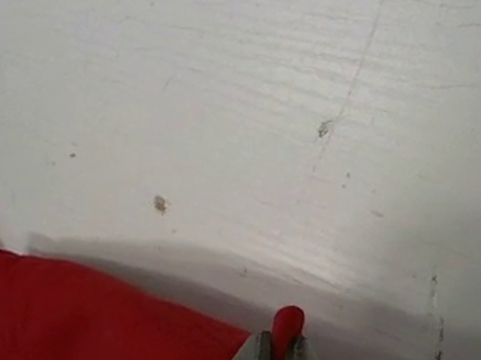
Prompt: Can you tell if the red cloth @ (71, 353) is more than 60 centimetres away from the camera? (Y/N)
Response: N

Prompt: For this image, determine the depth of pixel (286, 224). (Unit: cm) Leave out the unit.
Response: 18.8

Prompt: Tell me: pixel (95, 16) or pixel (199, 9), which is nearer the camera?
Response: pixel (199, 9)

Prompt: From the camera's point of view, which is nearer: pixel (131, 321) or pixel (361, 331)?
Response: pixel (361, 331)

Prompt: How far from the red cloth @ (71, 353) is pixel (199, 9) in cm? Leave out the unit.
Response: 13.3

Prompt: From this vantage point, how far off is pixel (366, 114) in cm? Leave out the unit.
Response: 16.9

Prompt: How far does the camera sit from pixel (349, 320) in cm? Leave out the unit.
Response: 17.2

